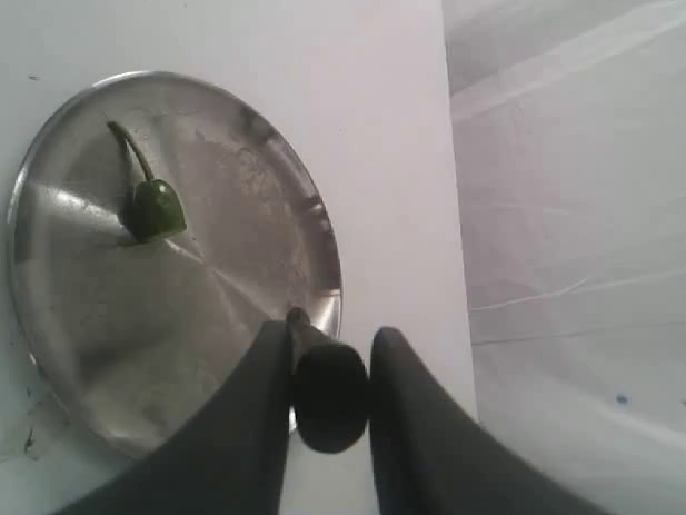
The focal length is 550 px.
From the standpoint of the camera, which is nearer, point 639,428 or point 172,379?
point 172,379

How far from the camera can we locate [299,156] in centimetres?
46.9

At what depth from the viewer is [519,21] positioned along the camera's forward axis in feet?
2.251

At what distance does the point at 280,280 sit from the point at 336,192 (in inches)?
4.68

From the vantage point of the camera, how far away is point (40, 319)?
286 millimetres

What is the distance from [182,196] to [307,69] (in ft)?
0.690

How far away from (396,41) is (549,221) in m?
0.286

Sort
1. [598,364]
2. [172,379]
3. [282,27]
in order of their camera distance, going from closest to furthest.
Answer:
1. [172,379]
2. [282,27]
3. [598,364]

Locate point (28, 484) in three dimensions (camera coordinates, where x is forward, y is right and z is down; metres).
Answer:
(0.263, -0.147, 0.106)

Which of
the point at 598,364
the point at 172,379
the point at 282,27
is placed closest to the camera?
the point at 172,379

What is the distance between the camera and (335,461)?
1.354ft

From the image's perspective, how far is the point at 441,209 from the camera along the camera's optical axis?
633 mm

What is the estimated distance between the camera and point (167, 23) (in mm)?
402

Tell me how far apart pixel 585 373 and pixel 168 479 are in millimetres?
661

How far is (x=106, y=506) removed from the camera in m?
0.061

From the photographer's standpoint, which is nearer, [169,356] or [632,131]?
[169,356]

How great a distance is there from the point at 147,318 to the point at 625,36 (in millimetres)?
583

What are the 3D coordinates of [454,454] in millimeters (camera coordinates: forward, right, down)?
(71, 14, 25)

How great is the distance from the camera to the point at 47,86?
322mm

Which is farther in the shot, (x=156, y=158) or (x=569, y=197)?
(x=569, y=197)

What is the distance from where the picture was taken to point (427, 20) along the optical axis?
2.413 ft

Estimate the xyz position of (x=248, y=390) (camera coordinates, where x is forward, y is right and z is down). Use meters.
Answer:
(0.088, -0.015, 0.021)

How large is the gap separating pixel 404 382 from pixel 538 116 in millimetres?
655
